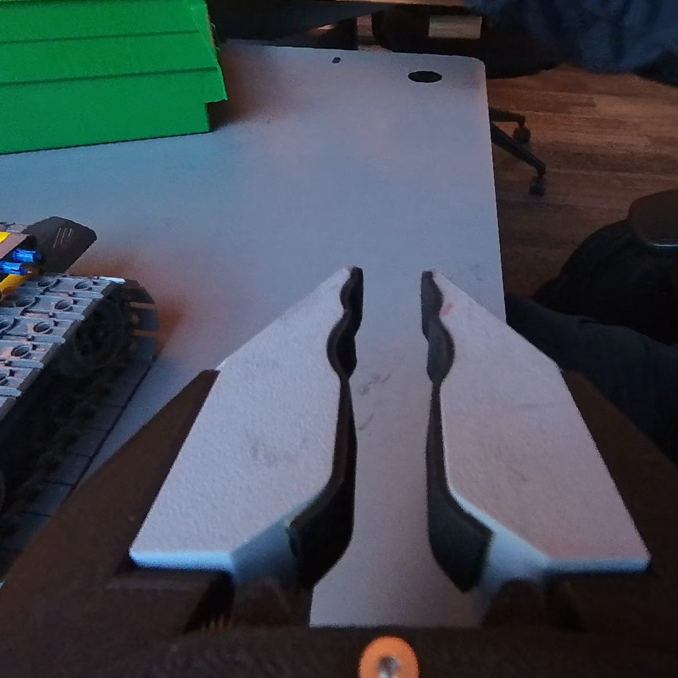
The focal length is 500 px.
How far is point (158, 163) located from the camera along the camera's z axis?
39.2 cm

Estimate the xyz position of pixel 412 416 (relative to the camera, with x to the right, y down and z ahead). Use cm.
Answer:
(3.4, 3.3, 21.8)

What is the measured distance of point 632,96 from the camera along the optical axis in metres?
2.195

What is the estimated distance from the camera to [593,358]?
0.336 m

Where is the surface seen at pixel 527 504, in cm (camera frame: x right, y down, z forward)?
(2.7, 2.3, 6.9)

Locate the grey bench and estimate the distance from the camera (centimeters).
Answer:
(314,189), 35.6 centimeters

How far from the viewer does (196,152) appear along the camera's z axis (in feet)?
1.329

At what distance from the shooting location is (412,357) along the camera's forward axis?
24.0cm

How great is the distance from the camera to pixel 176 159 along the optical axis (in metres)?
0.396

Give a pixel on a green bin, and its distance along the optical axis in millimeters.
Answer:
(4,47), 354 millimeters

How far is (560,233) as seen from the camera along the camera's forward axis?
4.690ft

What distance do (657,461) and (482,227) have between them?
0.262 metres

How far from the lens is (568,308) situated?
0.826 meters
